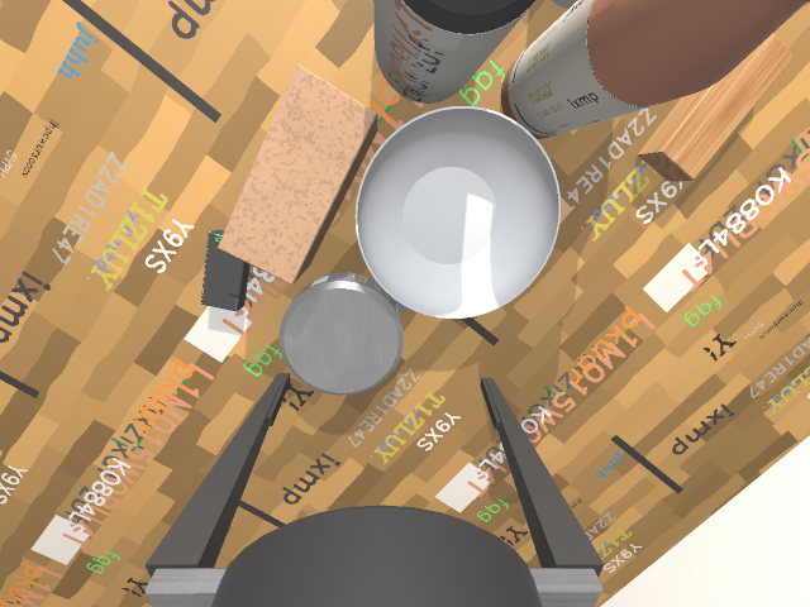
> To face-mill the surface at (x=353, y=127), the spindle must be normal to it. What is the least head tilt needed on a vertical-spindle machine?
approx. 0°
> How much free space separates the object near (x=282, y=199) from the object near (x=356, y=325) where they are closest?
approx. 1.0 centimeters
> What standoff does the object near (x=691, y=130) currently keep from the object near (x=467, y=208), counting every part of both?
approx. 7.5 centimeters
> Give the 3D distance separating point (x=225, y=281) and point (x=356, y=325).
approx. 9.4 centimeters
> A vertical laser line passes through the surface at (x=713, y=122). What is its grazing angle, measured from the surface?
approx. 90°
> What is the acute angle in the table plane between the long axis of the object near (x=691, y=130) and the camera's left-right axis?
approx. 56°
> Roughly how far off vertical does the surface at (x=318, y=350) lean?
approx. 90°
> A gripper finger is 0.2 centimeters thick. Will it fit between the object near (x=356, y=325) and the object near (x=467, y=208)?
yes
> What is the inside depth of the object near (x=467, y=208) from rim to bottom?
approx. 3.2 centimeters
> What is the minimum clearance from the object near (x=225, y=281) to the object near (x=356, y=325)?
approx. 3.3 centimeters
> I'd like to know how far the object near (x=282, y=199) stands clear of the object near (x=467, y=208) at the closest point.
approx. 0.6 centimeters
